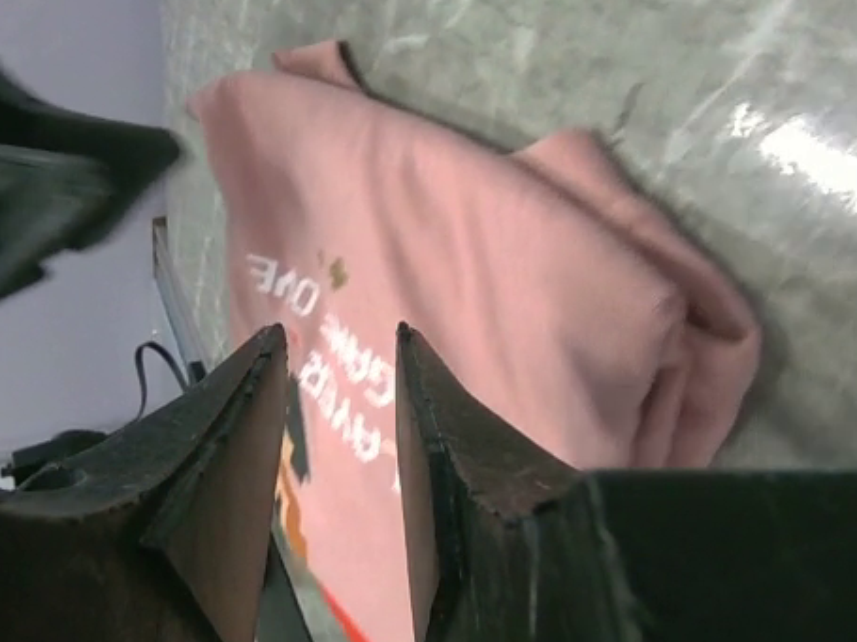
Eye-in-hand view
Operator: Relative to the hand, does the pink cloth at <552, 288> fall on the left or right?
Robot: right
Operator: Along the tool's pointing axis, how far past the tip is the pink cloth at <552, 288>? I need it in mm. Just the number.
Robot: 10
